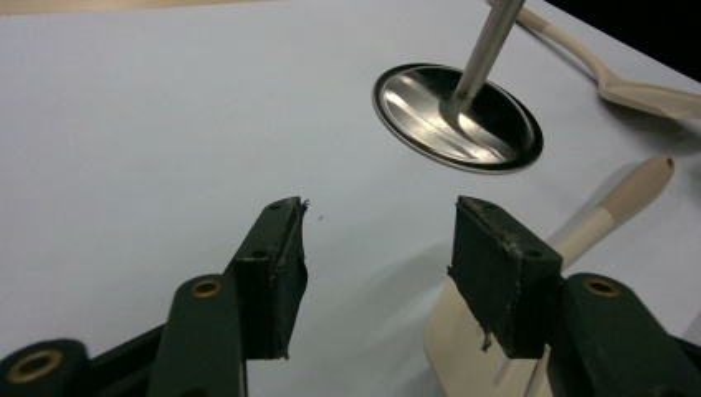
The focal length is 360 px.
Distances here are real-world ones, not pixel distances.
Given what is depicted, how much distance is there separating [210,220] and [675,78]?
573 millimetres

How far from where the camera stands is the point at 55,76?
0.749 feet

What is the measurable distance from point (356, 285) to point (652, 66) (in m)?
0.53

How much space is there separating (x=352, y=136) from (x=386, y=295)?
11.9 centimetres

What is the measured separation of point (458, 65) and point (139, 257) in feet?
1.08

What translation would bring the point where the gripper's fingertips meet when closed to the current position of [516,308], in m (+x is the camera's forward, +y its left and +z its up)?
(-0.041, -0.023, -0.016)

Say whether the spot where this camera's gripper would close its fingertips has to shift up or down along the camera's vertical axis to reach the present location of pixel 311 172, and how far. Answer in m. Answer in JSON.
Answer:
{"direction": "up", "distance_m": 0.022}

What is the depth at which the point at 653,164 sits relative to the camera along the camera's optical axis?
0.884 ft

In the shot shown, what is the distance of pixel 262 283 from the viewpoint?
0.230 feet

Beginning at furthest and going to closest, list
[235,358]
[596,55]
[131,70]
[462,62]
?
[596,55], [462,62], [131,70], [235,358]

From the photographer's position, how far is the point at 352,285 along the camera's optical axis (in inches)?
6.69

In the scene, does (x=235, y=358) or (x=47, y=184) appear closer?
(x=235, y=358)

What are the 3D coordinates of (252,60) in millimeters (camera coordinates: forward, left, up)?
(290, 78, 112)

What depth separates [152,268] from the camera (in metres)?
0.15

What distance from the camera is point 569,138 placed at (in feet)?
1.01

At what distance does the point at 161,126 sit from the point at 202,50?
0.10m

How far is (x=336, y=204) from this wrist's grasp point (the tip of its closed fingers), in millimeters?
92

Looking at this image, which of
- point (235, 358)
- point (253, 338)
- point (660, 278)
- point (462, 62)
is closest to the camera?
point (235, 358)

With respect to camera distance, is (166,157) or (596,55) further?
(596,55)

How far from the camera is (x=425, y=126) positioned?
26.7cm

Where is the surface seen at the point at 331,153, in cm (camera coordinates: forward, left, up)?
(23.2, 1.1, 2.9)

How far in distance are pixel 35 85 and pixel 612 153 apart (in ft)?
1.41

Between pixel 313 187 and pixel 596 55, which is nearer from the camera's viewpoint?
pixel 313 187

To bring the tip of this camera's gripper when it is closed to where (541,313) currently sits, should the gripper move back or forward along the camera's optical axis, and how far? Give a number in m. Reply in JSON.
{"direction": "back", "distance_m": 0.041}

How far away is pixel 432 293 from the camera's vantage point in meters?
0.18

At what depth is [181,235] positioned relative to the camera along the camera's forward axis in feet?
0.56

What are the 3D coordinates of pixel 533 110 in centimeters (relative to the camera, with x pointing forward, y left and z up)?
(32.8, -17.0, 8.1)
